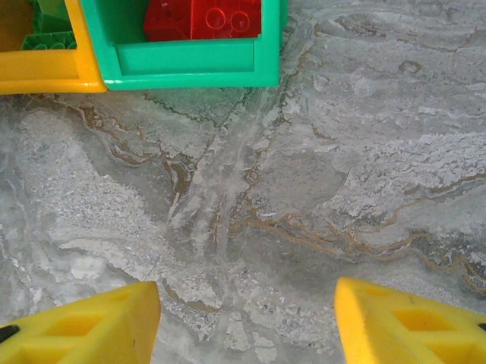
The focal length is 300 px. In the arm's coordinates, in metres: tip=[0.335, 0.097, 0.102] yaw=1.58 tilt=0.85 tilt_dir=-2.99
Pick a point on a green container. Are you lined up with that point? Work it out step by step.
Green container: pixel (134, 64)
Spot straight below the gripper: (271, 299)
Gap right in the picture ≈ -0.078 m
Gap up in the picture ≈ 0.146 m
Picture right, in the arm's axes = (cos(yaw), sin(yaw)) = (cos(1.58), sin(1.58)) = (-0.009, 1.000)
Picture up, in the arm's axes = (-sin(yaw), cos(yaw)) = (-1.000, -0.009)
Move = gap right * picture right + gap up * picture up = -0.078 * (-0.009, 1.000) + 0.146 * (-1.000, -0.009) = (-0.145, -0.079) m
Target = tip + move = (0.335, 0.097) + (-0.145, -0.079) = (0.190, 0.018) m
Length of the move = sqrt((-0.145)^2 + (-0.079)^2) = 0.165 m
Lined up (within 0.02 m)? 0.165 >= 0.02, so no
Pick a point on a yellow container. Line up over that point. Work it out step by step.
Yellow container: pixel (66, 70)
Spot straight below the gripper: (271, 299)
Gap right in the picture ≈ -0.130 m
Gap up in the picture ≈ 0.150 m
Picture right, in the arm's axes = (cos(yaw), sin(yaw)) = (cos(1.58), sin(1.58)) = (-0.009, 1.000)
Picture up, in the arm's axes = (-sin(yaw), cos(yaw)) = (-1.000, -0.009)
Move = gap right * picture right + gap up * picture up = -0.130 * (-0.009, 1.000) + 0.150 * (-1.000, -0.009) = (-0.149, -0.131) m
Target = tip + move = (0.335, 0.097) + (-0.149, -0.131) = (0.186, -0.034) m
Length of the move = sqrt((-0.149)^2 + (-0.131)^2) = 0.198 m
Lined up before the move (within 0.02 m)? 0.198 >= 0.02, so no
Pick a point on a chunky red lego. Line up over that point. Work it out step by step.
Chunky red lego: pixel (215, 18)
Spot straight below the gripper: (271, 299)
Gap right in the picture ≈ -0.022 m
Gap up in the picture ≈ 0.172 m
Picture right, in the arm's axes = (cos(yaw), sin(yaw)) = (cos(1.58), sin(1.58)) = (-0.009, 1.000)
Picture up, in the arm's axes = (-sin(yaw), cos(yaw)) = (-1.000, -0.009)
Move = gap right * picture right + gap up * picture up = -0.022 * (-0.009, 1.000) + 0.172 * (-1.000, -0.009) = (-0.172, -0.024) m
Target = tip + move = (0.335, 0.097) + (-0.172, -0.024) = (0.163, 0.073) m
Length of the move = sqrt((-0.172)^2 + (-0.024)^2) = 0.174 m
Lined up before the move (within 0.02 m)? 0.174 >= 0.02, so no
